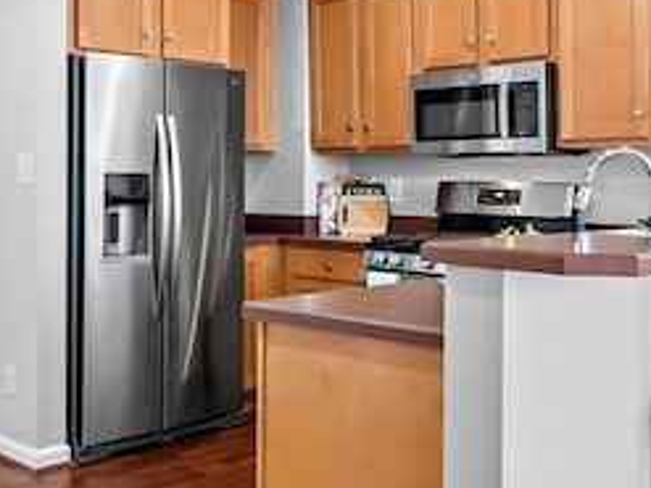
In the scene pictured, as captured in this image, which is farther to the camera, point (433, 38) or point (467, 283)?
point (433, 38)

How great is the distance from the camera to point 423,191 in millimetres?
5130

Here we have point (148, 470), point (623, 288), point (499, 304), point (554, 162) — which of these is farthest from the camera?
point (554, 162)

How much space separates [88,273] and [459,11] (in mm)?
2128

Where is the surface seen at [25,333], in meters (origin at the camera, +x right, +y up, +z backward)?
(-1.23, -0.37, -3.88)

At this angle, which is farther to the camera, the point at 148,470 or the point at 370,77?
the point at 370,77

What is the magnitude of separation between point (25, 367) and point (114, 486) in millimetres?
656

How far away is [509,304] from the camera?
1.70 metres

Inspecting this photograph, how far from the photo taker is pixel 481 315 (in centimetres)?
173

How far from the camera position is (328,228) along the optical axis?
5.26 meters

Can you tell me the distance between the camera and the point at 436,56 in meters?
4.68

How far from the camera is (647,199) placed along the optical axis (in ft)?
14.2

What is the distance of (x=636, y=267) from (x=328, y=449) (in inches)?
31.4

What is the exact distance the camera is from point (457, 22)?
4.59m

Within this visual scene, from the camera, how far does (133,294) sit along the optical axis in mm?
4044

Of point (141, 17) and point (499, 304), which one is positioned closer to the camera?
point (499, 304)

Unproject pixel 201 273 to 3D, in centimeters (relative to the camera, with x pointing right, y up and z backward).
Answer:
(-56, -13, -429)

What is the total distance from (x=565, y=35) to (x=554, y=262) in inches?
111

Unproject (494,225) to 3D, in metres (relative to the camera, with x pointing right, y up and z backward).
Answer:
(0.82, 0.09, -4.76)

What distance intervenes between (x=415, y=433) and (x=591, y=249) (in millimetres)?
504

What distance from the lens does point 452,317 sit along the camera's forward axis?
1.78 m

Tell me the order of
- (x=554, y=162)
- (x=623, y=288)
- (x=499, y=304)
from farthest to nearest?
(x=554, y=162)
(x=623, y=288)
(x=499, y=304)

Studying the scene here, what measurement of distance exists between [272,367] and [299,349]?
0.10m
